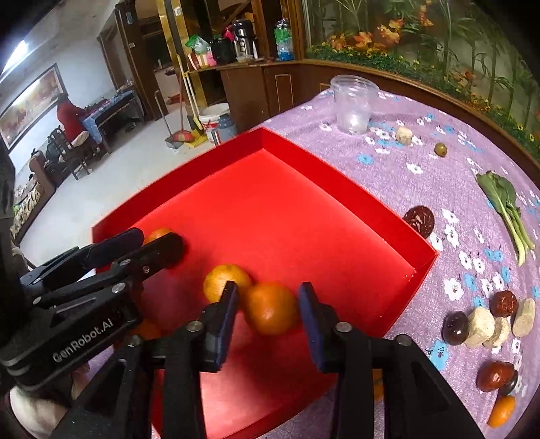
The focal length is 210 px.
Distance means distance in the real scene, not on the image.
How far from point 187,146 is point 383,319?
218.4 centimetres

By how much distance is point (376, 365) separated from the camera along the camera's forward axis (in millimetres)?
61

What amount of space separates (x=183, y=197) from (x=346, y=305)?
7.68 inches

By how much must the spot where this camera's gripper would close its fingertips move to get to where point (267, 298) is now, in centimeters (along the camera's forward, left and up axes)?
(-1.4, 0.1, -0.1)

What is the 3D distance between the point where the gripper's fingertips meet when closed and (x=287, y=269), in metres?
0.036

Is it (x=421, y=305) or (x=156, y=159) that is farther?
(x=156, y=159)

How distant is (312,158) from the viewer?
0.195 meters

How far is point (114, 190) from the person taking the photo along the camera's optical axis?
5.558ft

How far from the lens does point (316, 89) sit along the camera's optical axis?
107.5 cm

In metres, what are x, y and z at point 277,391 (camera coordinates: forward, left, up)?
(0.109, -0.007, -0.107)

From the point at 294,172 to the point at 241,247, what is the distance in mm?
106

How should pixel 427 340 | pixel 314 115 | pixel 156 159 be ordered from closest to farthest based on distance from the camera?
pixel 427 340
pixel 314 115
pixel 156 159

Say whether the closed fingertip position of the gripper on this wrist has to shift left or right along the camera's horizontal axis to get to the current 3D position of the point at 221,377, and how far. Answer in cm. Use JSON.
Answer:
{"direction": "left", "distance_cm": 3.3}

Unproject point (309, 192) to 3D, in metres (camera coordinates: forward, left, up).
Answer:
(0.204, -0.043, 0.041)

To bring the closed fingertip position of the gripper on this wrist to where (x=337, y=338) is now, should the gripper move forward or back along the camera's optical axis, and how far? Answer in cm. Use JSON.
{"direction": "back", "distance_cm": 5.9}

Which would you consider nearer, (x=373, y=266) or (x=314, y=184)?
(x=373, y=266)

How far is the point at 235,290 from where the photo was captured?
4.27 inches

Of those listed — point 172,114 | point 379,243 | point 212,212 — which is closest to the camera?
point 379,243

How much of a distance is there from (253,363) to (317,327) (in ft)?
0.241

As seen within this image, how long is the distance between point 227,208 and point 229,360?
13.8 centimetres

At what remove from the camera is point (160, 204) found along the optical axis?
210 millimetres

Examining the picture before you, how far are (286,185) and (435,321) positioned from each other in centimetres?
19.6

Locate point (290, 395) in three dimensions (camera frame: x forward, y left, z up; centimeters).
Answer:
(10.7, -1.5, -10.9)

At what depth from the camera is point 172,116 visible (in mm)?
2640

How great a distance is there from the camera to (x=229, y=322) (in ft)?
0.281

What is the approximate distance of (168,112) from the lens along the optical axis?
9.350ft
